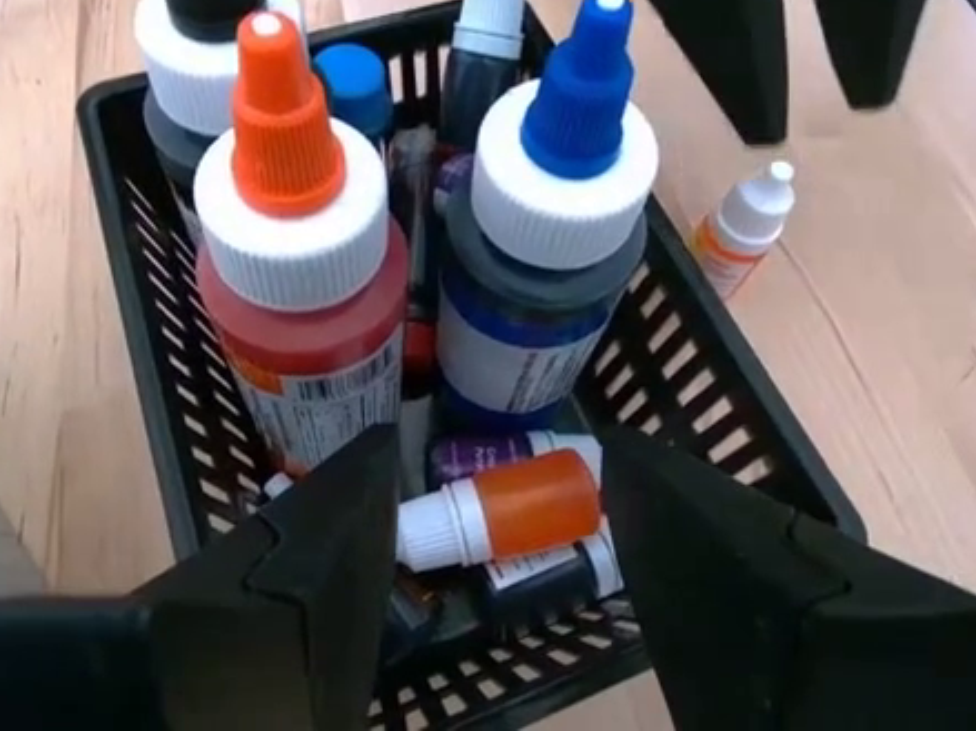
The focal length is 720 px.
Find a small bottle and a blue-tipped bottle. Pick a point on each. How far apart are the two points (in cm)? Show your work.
Small bottle: pixel (737, 232), depth ≈ 18.4 cm
Blue-tipped bottle: pixel (550, 223), depth ≈ 10.4 cm
Difference in the image plane ≈ 6.1 cm
Depth difference = 18.4 - 10.4 = 8.0 cm
Distance = sqrt(difference in the image plane^2 + depth difference^2) = sqrt(6.1^2 + 8.0^2) = 10.1 cm
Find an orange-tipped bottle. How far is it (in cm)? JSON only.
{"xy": [303, 261], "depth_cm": 9.5}
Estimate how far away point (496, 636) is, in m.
0.153
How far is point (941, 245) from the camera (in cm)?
22.4
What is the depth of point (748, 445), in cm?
14.1
